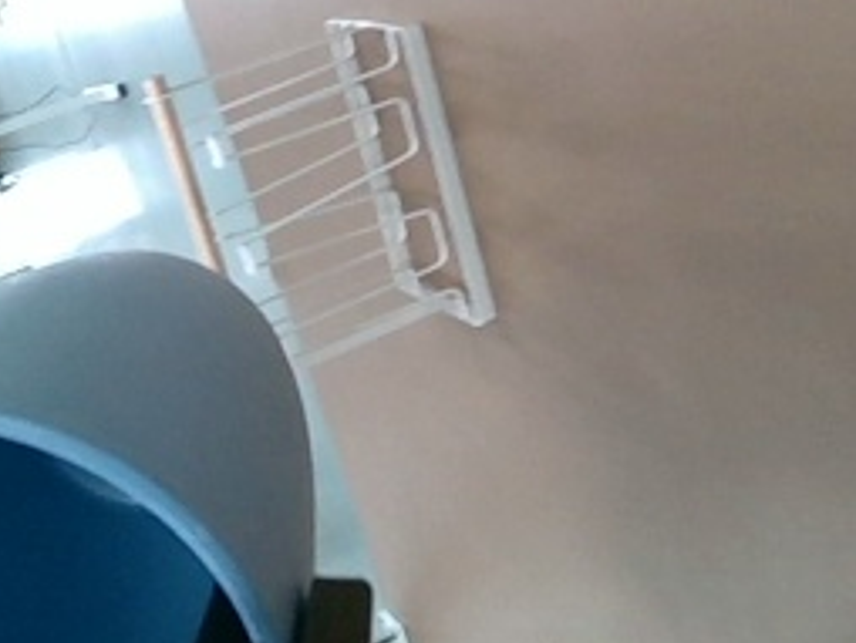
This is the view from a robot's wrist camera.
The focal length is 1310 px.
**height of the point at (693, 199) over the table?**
~0.0 inches

